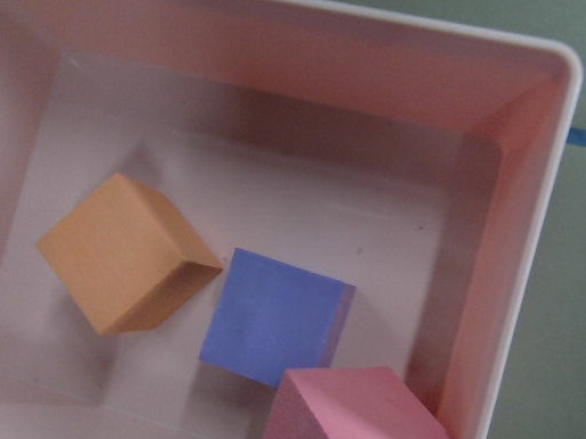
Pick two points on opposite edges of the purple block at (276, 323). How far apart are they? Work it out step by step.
Actual span: about 5.9 cm
Edge pixels: (258, 380), (295, 267)
Apparent span = sqrt((295 - 258)^2 + (380 - 267)^2) = 119 px
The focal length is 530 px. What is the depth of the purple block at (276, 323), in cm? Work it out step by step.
Depth = focal length * actual span / apparent span = 530 * 5.9 / 119 = 26.3 cm
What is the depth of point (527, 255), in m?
0.213
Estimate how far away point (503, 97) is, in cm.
26.3
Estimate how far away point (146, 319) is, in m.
0.309
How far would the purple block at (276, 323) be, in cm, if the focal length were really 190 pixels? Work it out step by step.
Depth = focal length * actual span / apparent span = 190 * 5.9 / 119 = 9.4 cm
